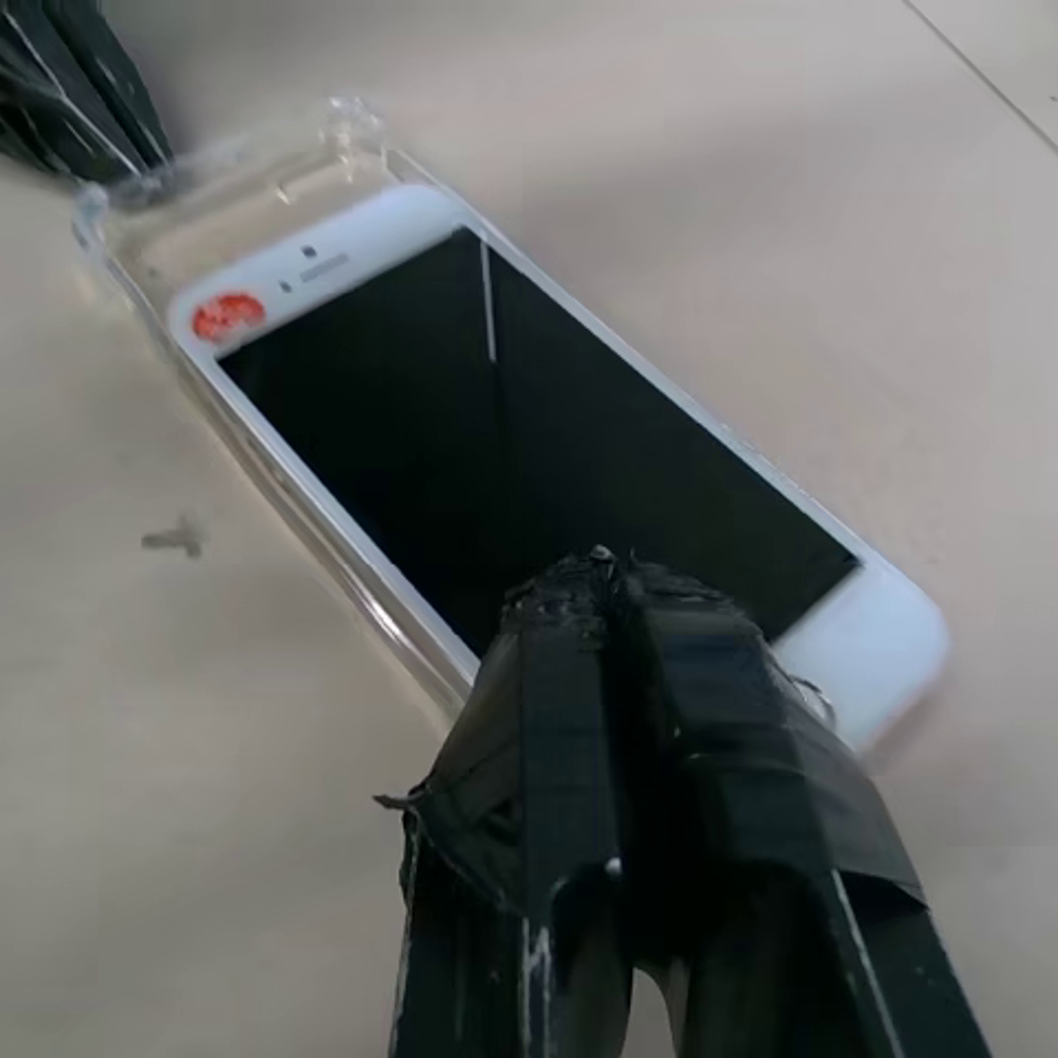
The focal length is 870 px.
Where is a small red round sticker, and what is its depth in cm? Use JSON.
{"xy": [225, 314], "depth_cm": 13.9}
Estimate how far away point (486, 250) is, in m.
0.147
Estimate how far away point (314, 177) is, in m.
0.159
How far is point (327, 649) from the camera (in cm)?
11.9
